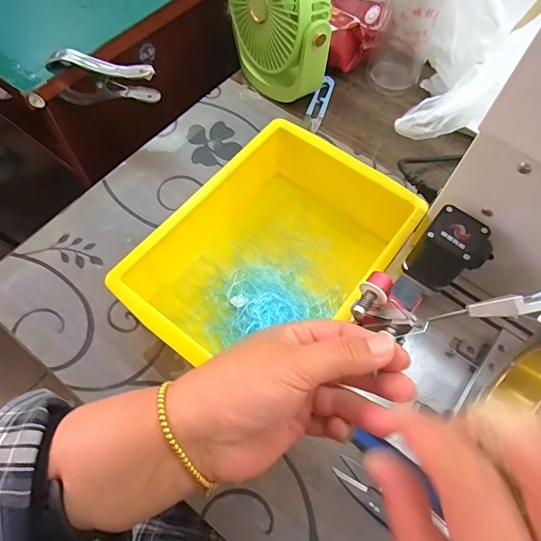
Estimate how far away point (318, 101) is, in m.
0.525
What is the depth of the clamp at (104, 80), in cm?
46.1
